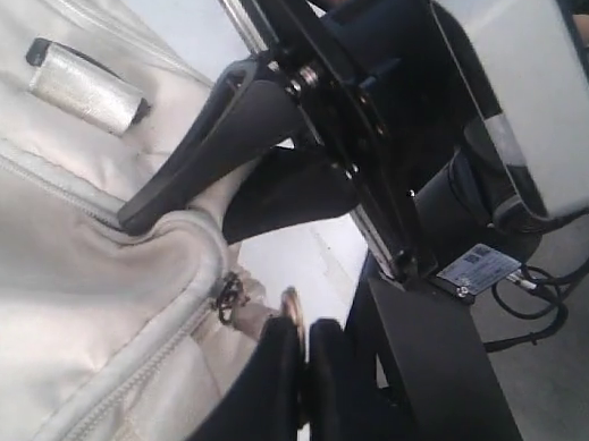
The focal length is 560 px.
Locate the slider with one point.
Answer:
[230,296]

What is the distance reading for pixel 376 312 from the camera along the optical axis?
1.529ft

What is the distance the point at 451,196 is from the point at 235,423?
1.207 feet

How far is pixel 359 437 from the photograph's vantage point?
75 millimetres

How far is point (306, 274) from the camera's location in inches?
17.86

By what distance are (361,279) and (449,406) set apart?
13.6 centimetres

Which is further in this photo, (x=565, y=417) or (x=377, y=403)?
(x=565, y=417)

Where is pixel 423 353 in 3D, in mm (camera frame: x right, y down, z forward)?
(110, 113, 479)

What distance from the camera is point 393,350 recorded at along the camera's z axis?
1.528 feet

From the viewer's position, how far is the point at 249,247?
1.463ft

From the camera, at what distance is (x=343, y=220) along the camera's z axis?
50.1 centimetres

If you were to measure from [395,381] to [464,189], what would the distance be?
17.5cm

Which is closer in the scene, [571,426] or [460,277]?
[460,277]

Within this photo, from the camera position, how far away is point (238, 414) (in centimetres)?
8.0

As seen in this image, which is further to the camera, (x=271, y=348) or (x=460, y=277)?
(x=460, y=277)

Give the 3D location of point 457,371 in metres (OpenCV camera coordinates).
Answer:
(0.144, 0.132, 0.496)

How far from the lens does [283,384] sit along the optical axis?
89 millimetres

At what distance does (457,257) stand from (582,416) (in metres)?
1.472
